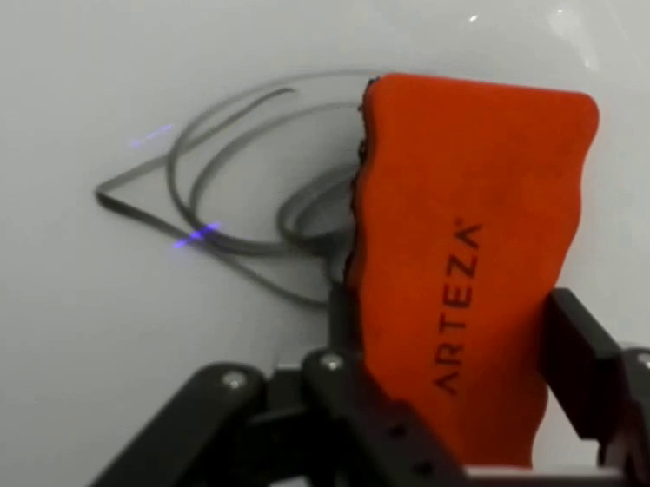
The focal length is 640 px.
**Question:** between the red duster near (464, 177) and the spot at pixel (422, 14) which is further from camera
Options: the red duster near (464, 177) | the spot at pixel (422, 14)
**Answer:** the spot at pixel (422, 14)

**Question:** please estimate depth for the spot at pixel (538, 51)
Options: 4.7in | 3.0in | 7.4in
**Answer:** 7.4in

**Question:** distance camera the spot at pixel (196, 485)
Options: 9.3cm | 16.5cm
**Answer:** 9.3cm

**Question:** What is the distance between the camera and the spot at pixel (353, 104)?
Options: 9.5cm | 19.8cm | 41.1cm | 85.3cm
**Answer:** 19.8cm

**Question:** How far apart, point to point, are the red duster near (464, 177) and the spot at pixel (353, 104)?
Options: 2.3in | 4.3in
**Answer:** 2.3in

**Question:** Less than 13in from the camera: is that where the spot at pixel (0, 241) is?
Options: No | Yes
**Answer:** Yes

